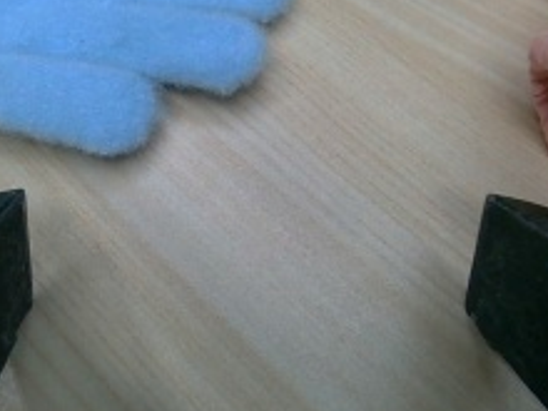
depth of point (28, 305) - 9.5 centimetres
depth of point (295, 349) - 10.1 centimetres
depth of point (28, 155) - 11.1 centimetres
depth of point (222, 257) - 10.6 centimetres
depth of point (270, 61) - 12.9 centimetres
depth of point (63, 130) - 10.5 centimetres
